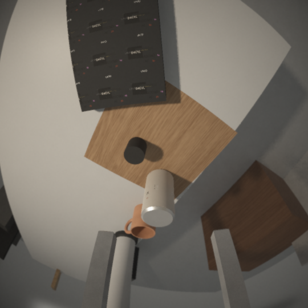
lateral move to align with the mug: Left by 6.5 centimeters.
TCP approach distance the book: 22.0 centimeters.
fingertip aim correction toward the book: Left by 7.6 centimeters / up by 14.0 centimeters.
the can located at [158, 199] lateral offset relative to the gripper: Left by 0.9 centimeters.
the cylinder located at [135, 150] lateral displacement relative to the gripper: Left by 5.3 centimeters.
